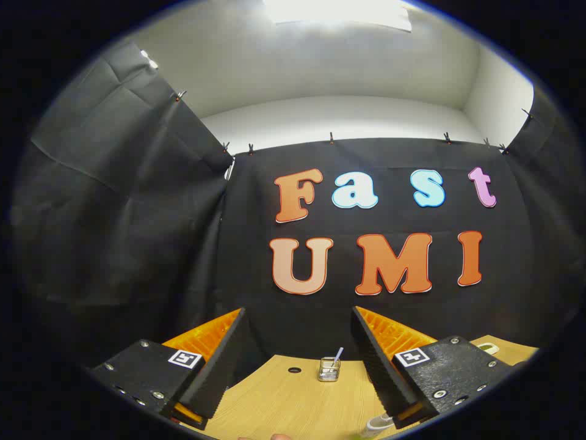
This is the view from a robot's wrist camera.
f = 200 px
The camera is separated from point (x=400, y=252) by 77cm.
From the lens, point (x=309, y=128) is about 183cm away.
Point (x=426, y=272) appears at a camera distance of 70cm.
Relative to the camera, point (x=329, y=125) sits at a depth of 180cm.
Point (x=253, y=208) has a depth from the camera of 107cm.
Along the camera's viewing axis, point (x=226, y=128) is 221cm out.
Looking through the camera, point (x=237, y=173) is about 122cm away.
In the real scene, point (x=400, y=252) and point (x=237, y=173) are separated by 106cm, point to point.
